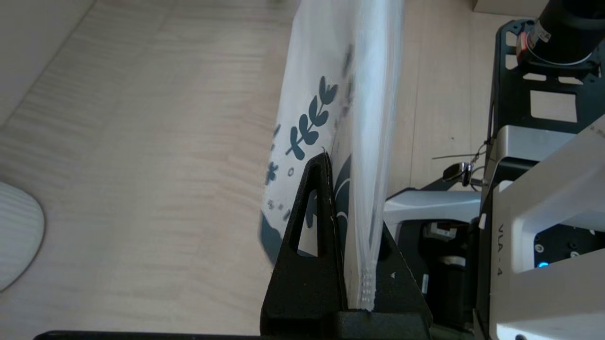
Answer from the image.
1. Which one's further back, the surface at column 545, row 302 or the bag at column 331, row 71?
surface at column 545, row 302
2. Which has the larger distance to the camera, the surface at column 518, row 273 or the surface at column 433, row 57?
surface at column 433, row 57
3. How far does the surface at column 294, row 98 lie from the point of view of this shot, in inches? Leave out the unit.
6.3
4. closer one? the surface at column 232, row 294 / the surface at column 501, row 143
surface at column 232, row 294
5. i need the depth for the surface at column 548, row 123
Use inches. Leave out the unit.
16.8
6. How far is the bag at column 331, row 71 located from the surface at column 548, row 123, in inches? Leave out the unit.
17.3
